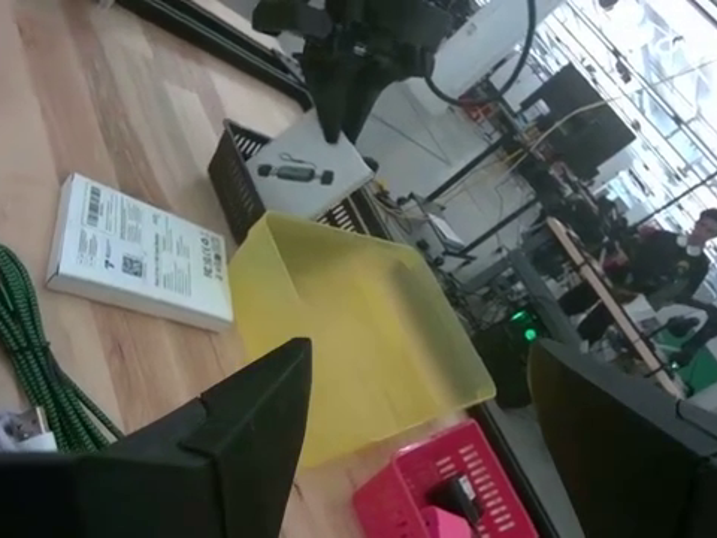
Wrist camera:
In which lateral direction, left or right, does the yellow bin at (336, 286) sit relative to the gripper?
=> left
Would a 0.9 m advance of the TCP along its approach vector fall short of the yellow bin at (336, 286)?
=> No
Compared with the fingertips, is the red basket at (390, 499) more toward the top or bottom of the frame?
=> Bottom
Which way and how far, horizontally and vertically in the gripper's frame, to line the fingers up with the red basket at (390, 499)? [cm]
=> left by 0.2 / down by 20.2
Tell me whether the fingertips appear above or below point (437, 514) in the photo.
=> Above
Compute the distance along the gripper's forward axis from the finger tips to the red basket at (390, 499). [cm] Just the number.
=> 15.4
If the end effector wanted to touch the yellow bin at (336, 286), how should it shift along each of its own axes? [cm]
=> left by 5.4 / down by 13.8 / forward by 37.4
